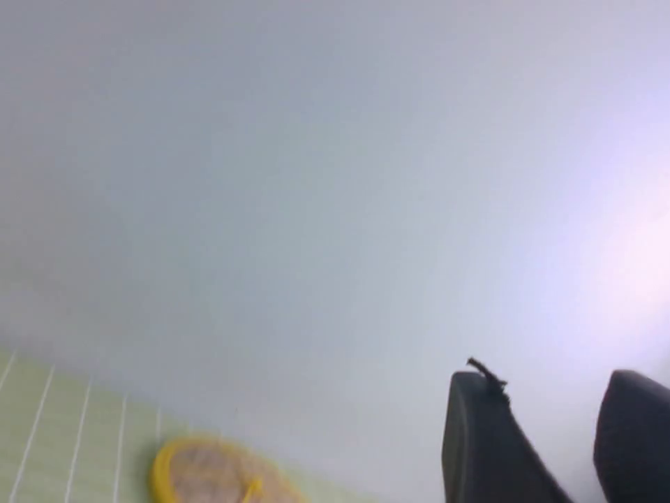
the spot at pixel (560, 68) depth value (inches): 29
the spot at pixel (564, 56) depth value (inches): 29
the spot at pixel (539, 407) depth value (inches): 37
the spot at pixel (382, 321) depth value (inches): 32
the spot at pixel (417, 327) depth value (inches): 33
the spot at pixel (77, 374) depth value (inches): 30
